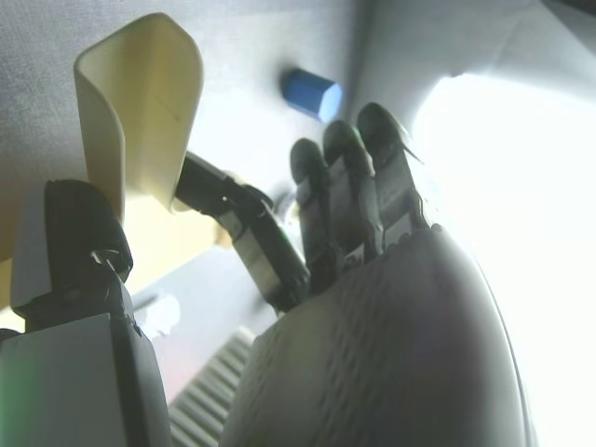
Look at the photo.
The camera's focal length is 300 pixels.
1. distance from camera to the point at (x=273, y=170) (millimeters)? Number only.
284
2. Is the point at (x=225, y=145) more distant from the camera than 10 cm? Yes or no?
Yes.
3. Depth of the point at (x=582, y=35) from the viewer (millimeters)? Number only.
218
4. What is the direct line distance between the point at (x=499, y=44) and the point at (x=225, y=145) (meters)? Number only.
0.234
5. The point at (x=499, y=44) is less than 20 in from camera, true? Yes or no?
Yes.
